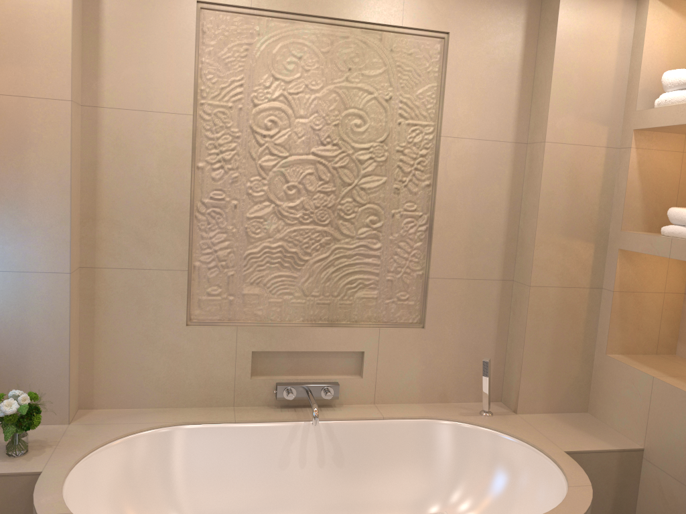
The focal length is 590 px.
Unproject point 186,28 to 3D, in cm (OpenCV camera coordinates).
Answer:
(-62, -91, 236)

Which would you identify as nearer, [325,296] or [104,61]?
[104,61]

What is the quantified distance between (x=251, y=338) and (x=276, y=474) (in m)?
0.57

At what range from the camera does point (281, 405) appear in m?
2.65

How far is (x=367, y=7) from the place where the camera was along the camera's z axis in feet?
8.19

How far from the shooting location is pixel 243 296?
2.58m

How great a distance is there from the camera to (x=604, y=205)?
269 cm

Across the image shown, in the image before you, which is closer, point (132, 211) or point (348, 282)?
point (132, 211)

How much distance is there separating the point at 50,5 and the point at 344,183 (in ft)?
4.23

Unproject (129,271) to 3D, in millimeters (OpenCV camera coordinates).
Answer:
(-876, 59, 2439)

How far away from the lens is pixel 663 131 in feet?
8.47

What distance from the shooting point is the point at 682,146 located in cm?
265

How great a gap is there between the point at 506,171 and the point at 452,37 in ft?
2.11

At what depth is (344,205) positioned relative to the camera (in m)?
2.62

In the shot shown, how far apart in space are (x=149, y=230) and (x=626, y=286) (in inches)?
82.6

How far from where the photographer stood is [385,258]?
2.69 m

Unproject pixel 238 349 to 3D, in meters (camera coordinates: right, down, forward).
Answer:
(-0.45, 0.40, 2.58)

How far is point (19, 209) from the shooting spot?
2184mm

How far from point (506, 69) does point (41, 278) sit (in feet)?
6.97

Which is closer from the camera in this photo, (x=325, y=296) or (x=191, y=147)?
(x=191, y=147)

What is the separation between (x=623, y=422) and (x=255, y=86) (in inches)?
84.1
